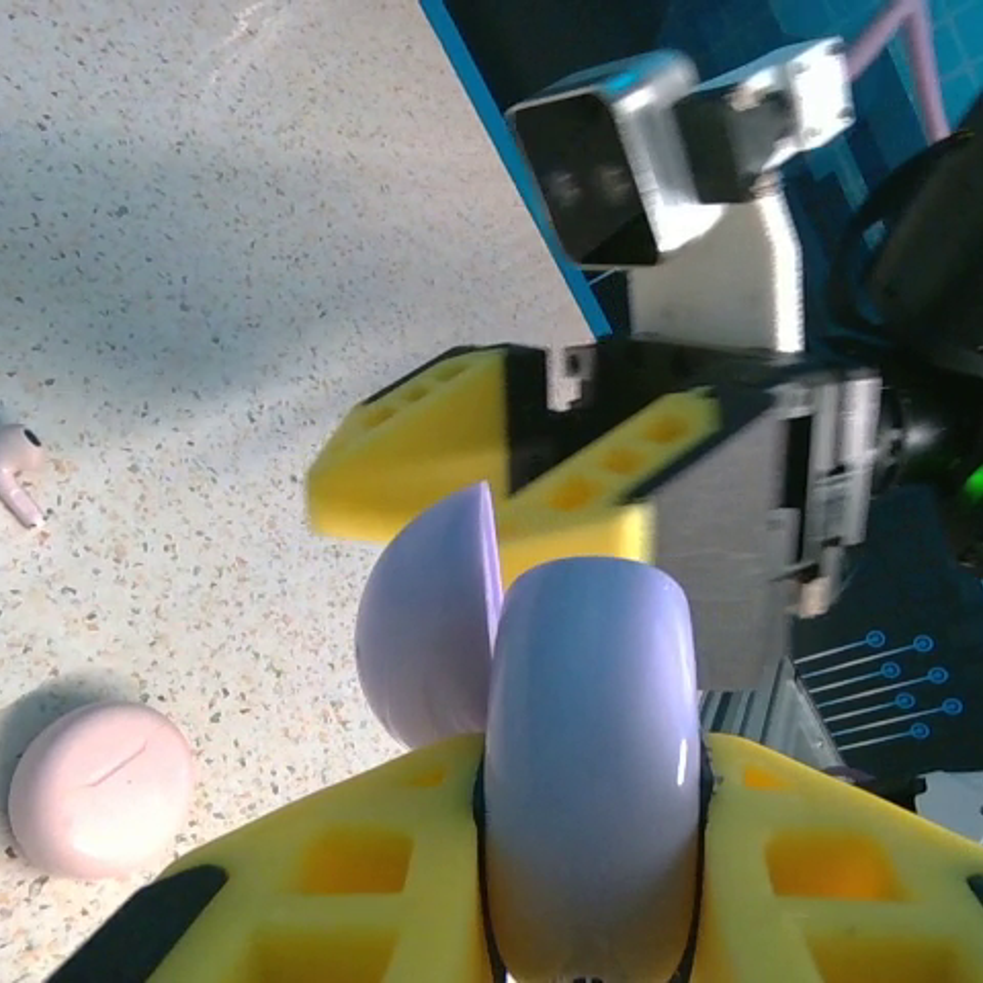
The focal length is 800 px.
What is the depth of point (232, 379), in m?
0.34
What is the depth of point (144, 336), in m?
0.31
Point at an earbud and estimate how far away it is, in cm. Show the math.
Position in the image: (15, 451)
Opposite edges: (14, 426), (14, 513)
Apparent size = 513 - 426 = 87 px
Physical size ≈ 2.7 cm
Distance from the camera = focal length × physical size / apparent size = 800 × 2.7 / 87 = 24.8 cm
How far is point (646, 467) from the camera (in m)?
0.14
